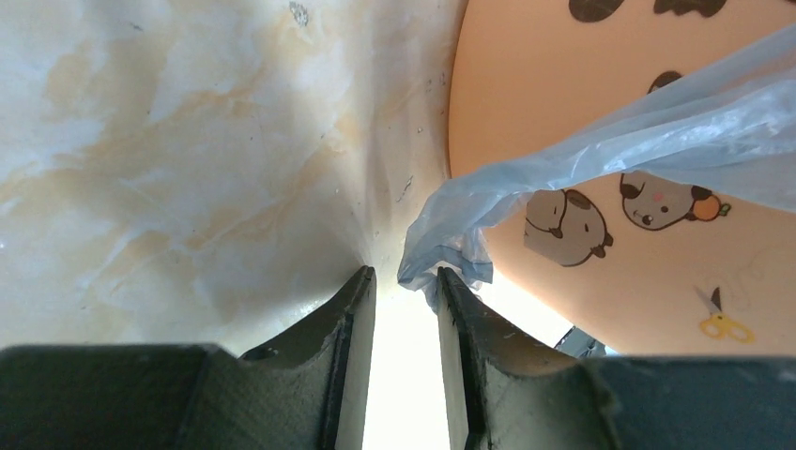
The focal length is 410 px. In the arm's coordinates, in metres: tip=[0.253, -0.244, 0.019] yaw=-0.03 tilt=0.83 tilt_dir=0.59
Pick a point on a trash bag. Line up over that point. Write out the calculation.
Trash bag: pixel (706, 133)
Going straight down, the gripper lands at: (398, 273)
Offset right in the picture: about 0.021 m
Offset up in the picture: about 0.062 m
Picture right, in the arm's axes = (cos(yaw), sin(yaw)) = (cos(-0.03), sin(-0.03)) = (1.000, -0.030)
Picture up, in the arm's axes = (-sin(yaw), cos(yaw)) = (0.030, 1.000)
Move = offset right * picture right + offset up * picture up = 0.021 * (1.000, -0.030) + 0.062 * (0.030, 1.000) = (0.023, 0.061) m
Goal = tip + move = (0.253, -0.244) + (0.023, 0.061) = (0.276, -0.183) m
Length of the move = sqrt(0.023^2 + 0.061^2) = 0.065 m
Lined up to begin with (within 0.02 m)? 0.065 >= 0.02, so no
